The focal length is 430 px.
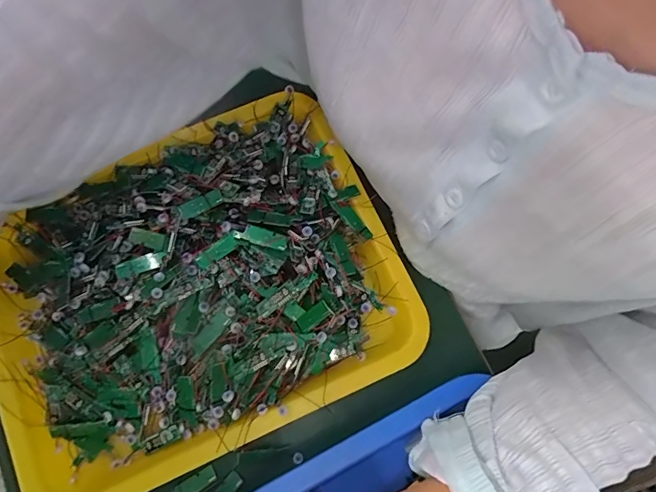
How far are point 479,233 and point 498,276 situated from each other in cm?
3.4

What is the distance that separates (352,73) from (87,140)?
17.3 centimetres

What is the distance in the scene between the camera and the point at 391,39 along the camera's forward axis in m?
0.22

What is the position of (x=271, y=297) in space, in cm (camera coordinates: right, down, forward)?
(-4.5, 4.1, 33.4)

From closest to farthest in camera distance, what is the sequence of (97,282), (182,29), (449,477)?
(182,29), (449,477), (97,282)

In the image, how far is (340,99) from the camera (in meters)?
0.27

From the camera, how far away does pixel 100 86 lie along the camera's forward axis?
9.68 inches

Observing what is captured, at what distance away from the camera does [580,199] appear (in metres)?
0.21

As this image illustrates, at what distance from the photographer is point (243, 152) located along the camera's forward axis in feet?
1.18

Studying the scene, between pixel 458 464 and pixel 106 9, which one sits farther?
pixel 458 464

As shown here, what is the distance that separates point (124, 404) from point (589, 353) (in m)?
0.35

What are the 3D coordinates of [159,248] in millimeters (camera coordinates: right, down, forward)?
(-134, 2, 331)

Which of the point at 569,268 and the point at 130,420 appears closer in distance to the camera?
the point at 569,268

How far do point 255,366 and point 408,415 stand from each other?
12.1 centimetres

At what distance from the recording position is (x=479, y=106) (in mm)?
212

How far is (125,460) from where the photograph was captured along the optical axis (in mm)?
328

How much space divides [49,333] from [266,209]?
0.663 ft

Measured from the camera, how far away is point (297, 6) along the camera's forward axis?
26.5cm

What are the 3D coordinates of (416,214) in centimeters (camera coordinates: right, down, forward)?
(5.8, -2.1, 28.4)

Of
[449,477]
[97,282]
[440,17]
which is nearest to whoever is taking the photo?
[440,17]

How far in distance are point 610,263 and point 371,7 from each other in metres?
0.18

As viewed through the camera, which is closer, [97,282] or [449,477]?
[449,477]

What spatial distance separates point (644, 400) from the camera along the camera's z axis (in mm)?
268
